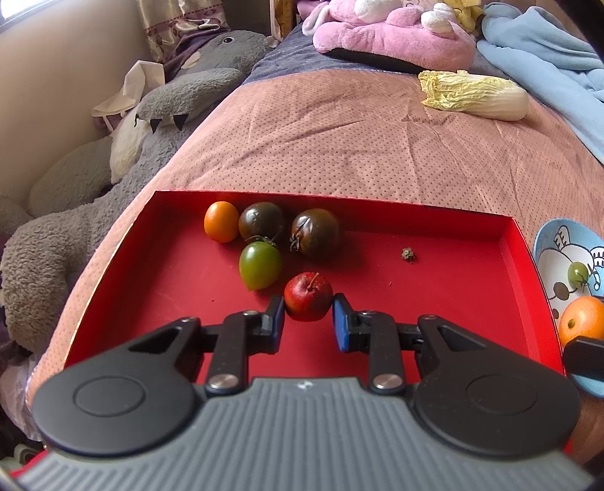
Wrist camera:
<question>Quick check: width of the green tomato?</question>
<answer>3.0 centimetres</answer>
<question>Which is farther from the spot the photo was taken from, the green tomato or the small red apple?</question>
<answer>The green tomato</answer>
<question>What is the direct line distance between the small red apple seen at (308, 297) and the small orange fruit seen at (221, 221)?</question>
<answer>10.5 centimetres</answer>
